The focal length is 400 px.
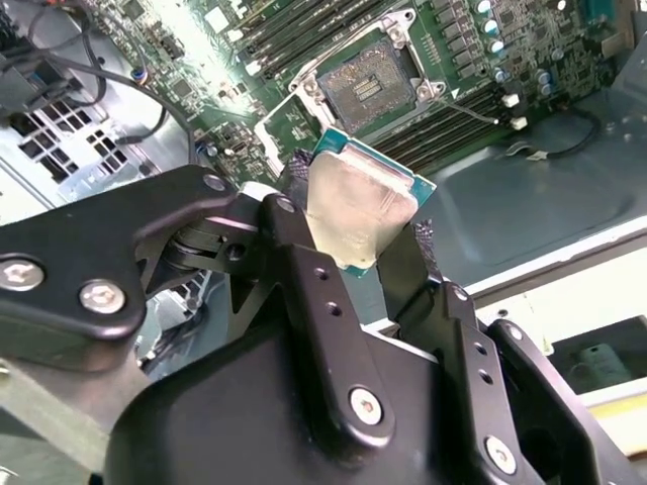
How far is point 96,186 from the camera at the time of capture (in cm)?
30.0

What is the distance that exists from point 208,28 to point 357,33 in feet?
0.35

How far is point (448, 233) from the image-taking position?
0.28 metres

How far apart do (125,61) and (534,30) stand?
29.9 cm

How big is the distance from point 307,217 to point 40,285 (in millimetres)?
99

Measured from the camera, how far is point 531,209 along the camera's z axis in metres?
0.25

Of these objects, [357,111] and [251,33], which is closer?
[251,33]

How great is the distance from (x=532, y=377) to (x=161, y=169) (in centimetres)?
34.3

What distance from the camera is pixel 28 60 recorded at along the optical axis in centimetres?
23.9

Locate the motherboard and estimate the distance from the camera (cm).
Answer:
[183, 85], 30.5 cm

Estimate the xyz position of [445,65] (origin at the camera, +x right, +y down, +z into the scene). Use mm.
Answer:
(90, -128, 291)

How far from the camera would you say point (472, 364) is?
0.282ft

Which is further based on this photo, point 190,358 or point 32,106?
point 190,358

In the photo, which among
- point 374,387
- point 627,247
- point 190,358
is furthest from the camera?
point 190,358

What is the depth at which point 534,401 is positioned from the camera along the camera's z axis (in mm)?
96

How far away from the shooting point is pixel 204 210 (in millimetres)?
96

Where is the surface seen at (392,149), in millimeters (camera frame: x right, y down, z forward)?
(58, -75, 327)

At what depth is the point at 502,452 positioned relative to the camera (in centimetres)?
6.8
